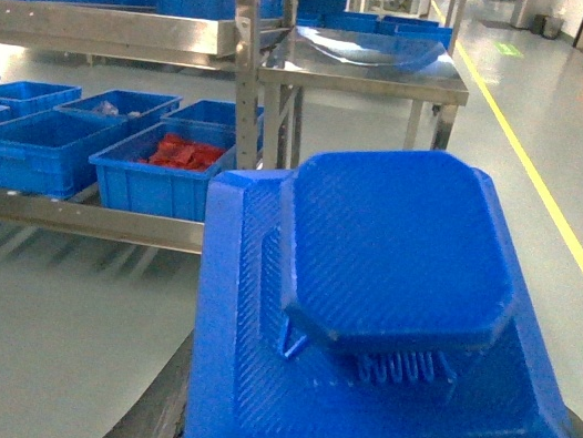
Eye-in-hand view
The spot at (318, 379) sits 2.4 inches from the camera.
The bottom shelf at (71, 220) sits 53.4 inches from the camera.
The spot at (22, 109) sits 72.1 inches from the camera.
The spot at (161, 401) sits 2.7 inches from the camera.
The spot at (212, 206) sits 2.8 inches from the camera.
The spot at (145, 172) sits 49.0 inches from the camera.
